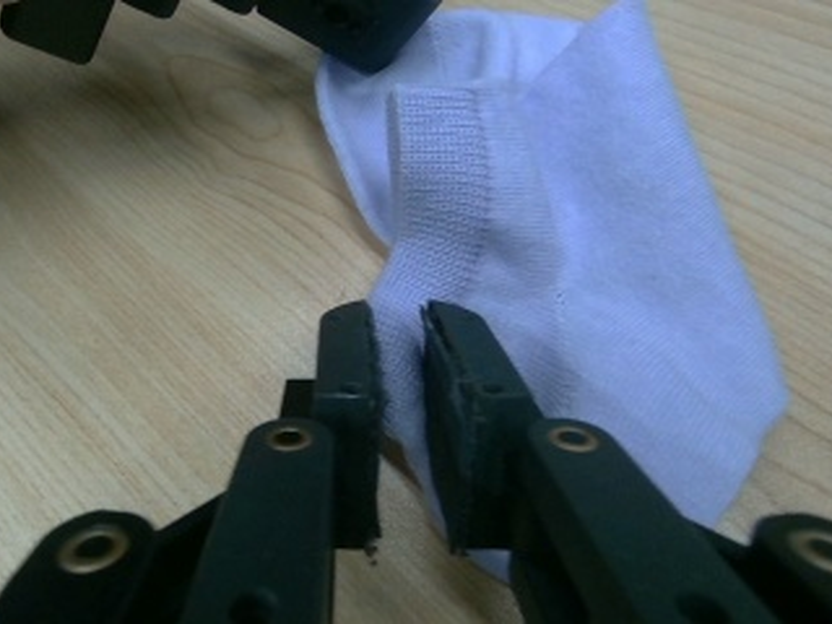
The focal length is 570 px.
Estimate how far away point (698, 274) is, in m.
0.089
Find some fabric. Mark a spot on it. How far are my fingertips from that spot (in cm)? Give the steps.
Where the fingertips would meet: at (394, 344), depth ≈ 11.2 cm
Fabric: at (523, 175), depth ≈ 10.6 cm
Ahead = object depth - fingertip depth = 10.6 - 11.2 = -0.6 cm
Right of the fingertips ≈ 2.4 cm
Down from the fingertips ≈ -3.2 cm
Straight-line distance = √(ahead² + right² + down²) = √((-0.6)² + 2.4² + (-3.2)²) = 4.0 cm
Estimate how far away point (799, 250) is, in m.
0.118
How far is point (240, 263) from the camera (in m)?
0.128
